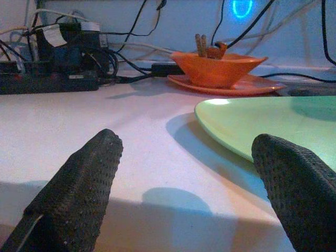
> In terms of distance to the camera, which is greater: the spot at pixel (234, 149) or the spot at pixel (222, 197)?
the spot at pixel (234, 149)
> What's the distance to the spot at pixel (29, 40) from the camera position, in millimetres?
549 millimeters
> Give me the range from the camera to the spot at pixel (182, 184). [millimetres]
148 millimeters
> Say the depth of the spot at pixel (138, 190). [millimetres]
142 millimeters
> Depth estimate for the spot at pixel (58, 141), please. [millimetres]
210 millimeters
